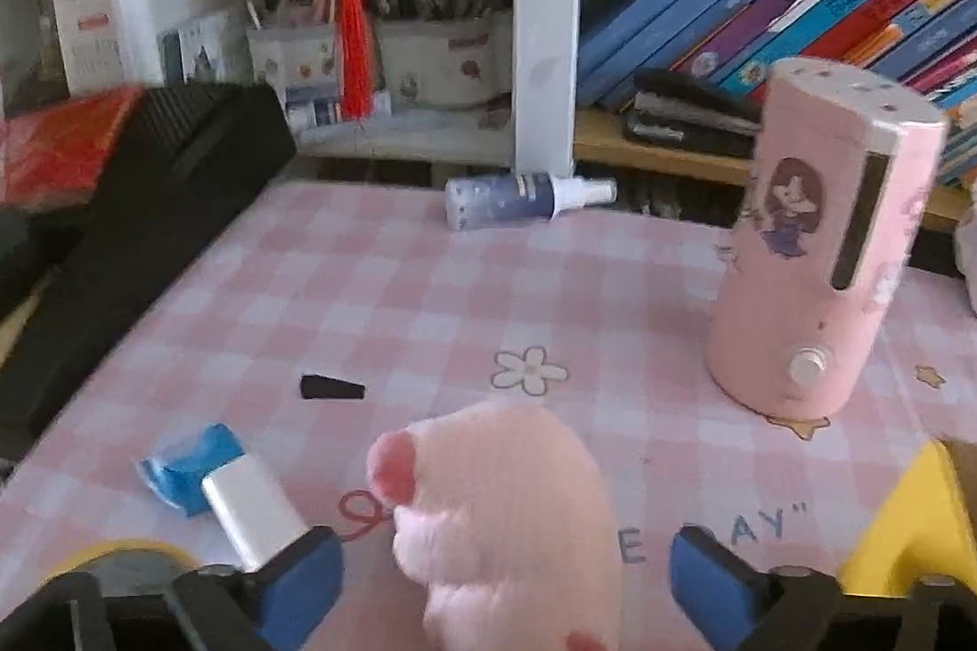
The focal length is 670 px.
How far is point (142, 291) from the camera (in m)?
0.372
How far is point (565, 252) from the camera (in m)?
0.418
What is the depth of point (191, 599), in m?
0.081
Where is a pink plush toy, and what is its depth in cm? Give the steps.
Position in the image: (504, 517)
Opposite edges: (429, 591), (616, 533)
Apparent size = sqrt((616 - 429)^2 + (591 - 533)^2) = 196 px
Actual size ≈ 6.1 cm
Depth = focal length * actual size / apparent size = 670 * 6.1 / 196 = 20.9 cm
